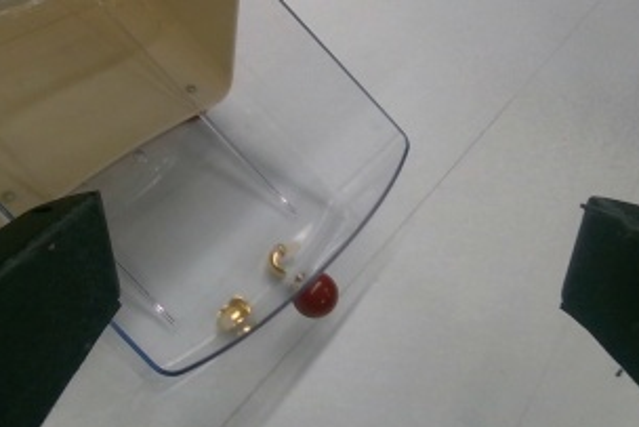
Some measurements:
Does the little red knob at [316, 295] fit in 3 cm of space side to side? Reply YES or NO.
YES.

